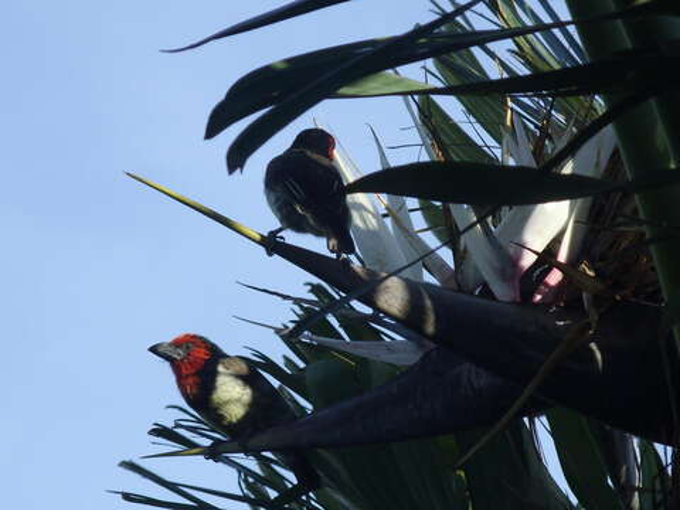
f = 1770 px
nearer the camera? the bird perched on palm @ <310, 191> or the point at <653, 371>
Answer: The point at <653, 371> is closer to the camera.
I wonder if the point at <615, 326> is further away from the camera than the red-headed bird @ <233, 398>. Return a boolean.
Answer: False
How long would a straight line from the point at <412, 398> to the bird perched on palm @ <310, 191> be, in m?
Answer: About 0.483 m apart.
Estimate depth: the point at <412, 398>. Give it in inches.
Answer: 37.3 in or so.
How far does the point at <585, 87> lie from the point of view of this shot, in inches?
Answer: About 33.1 in from the camera.
